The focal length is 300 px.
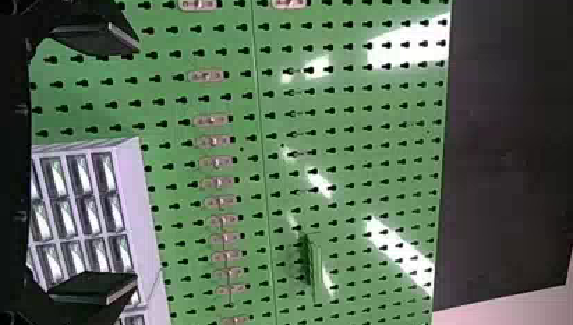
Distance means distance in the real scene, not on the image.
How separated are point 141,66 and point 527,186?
47.07 inches

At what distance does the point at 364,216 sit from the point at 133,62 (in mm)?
685

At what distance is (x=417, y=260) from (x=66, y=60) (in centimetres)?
102.7

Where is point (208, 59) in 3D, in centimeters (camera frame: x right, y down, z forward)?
(-17.4, -23.0, 66.7)

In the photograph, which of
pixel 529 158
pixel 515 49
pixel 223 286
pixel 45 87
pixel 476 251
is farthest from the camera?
pixel 476 251

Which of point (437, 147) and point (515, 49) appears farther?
point (515, 49)

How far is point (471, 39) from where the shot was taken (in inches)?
33.62

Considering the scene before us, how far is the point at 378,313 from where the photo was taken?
3.001 ft

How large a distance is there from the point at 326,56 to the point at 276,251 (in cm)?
51.3

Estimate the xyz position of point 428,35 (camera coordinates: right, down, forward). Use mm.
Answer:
(354, -316, 749)

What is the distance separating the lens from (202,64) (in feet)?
2.192

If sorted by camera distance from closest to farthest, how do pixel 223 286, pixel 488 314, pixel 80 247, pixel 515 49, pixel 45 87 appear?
pixel 80 247, pixel 45 87, pixel 223 286, pixel 515 49, pixel 488 314

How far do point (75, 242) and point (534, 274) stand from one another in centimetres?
144.6

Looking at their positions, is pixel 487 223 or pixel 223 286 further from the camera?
pixel 487 223

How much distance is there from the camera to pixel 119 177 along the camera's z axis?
21.36 inches

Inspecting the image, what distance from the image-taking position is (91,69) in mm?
628

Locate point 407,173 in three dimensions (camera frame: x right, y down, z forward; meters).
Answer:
(0.331, 0.030, 0.825)

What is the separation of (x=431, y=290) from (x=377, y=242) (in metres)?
0.271

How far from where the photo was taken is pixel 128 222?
564 mm

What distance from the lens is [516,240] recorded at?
1.049 metres

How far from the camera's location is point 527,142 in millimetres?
950

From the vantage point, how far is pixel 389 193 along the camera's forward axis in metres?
0.828

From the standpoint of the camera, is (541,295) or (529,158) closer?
(529,158)
